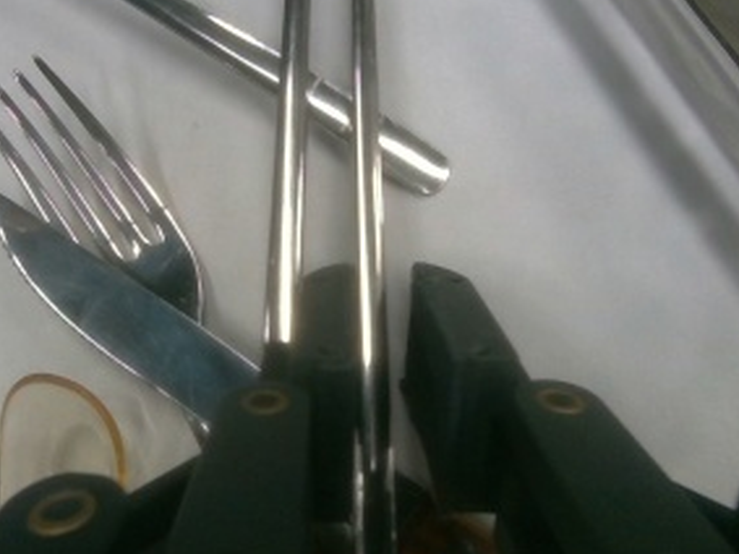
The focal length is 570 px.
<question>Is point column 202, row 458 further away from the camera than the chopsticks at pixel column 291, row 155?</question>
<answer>No.</answer>
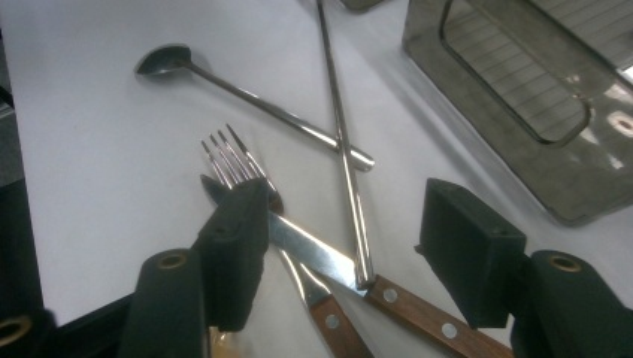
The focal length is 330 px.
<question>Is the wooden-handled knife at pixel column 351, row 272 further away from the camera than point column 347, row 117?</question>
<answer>No.</answer>
